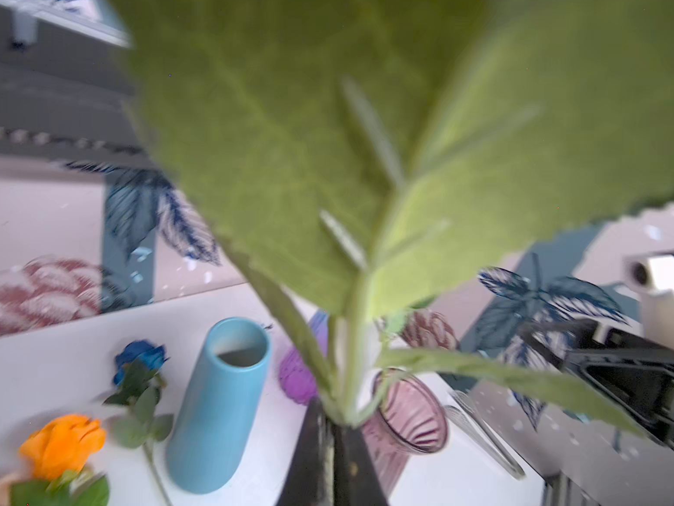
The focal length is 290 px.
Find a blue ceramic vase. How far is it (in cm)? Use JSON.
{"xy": [215, 420], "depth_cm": 31.6}
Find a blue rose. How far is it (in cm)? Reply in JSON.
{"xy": [142, 351], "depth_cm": 44.5}
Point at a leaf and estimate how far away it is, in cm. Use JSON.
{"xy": [162, 423], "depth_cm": 42.3}
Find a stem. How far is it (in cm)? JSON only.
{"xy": [148, 445], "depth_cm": 39.6}
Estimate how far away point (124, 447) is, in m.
0.385
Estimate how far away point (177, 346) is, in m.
0.532
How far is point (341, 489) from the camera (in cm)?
6.1
